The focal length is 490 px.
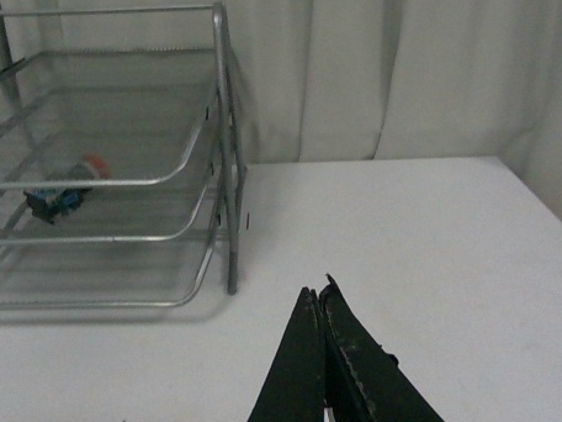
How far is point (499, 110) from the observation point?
0.699 meters

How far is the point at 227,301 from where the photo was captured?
0.492 m

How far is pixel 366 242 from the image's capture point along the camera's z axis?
57.6cm

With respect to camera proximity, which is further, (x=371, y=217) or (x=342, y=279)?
(x=371, y=217)

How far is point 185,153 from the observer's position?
381 millimetres

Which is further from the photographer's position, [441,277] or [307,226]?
[307,226]

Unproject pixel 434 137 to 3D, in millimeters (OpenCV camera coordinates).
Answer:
(224, -108, 724)

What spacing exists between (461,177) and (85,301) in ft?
1.709

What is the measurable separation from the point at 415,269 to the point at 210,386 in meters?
0.253

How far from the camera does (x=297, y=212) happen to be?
0.628 meters

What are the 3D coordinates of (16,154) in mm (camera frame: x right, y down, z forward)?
(-299, -63, 536)

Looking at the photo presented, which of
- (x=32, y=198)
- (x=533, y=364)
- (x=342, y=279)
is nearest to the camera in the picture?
(x=533, y=364)

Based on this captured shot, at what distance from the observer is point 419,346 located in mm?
448

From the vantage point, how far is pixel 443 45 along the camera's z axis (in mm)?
637

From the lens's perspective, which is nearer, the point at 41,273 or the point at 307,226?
the point at 41,273

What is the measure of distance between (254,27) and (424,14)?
214 mm

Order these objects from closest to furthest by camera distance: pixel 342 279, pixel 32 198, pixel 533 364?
pixel 533 364
pixel 342 279
pixel 32 198

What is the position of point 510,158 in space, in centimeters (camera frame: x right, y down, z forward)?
(34.4, -7.9, 74.6)

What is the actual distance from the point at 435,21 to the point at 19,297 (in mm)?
584

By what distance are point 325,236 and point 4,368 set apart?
1.161ft

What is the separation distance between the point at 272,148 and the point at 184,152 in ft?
1.151

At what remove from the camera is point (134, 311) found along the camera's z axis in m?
0.481

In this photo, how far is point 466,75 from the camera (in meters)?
0.665
